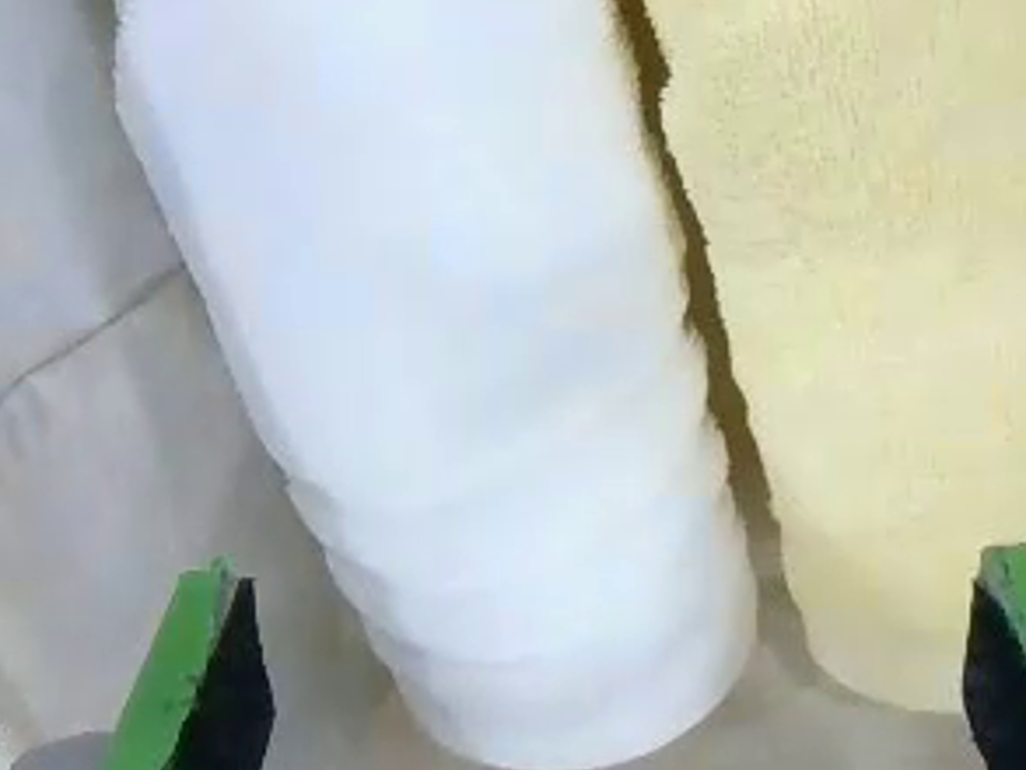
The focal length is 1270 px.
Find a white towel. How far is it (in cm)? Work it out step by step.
Location: (407, 222)
Edges: (194, 281), (660, 179)
Size in the image = √((660 - 194)² + (281 - 179)²) = 477 px
Real size ≈ 8.3 cm
Distance = focal length × real size / size in the image = 1270 × 8.3 / 477 = 22.1 cm
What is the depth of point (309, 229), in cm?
20.2
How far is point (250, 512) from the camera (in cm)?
25.9
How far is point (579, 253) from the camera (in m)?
0.214
